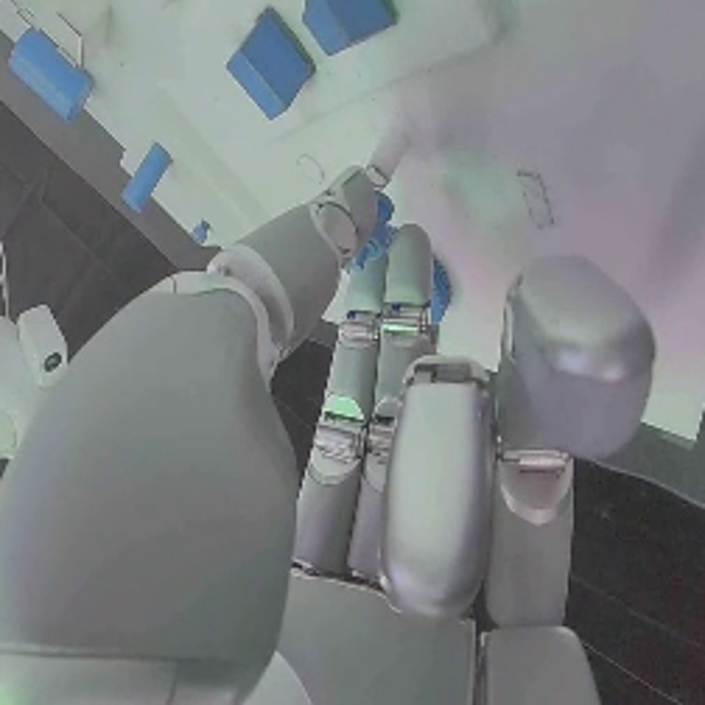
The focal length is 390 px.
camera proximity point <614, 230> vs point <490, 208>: Point <614, 230>
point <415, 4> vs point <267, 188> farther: Point <267, 188>
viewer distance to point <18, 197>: 0.88 m
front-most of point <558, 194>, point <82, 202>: Point <558, 194>
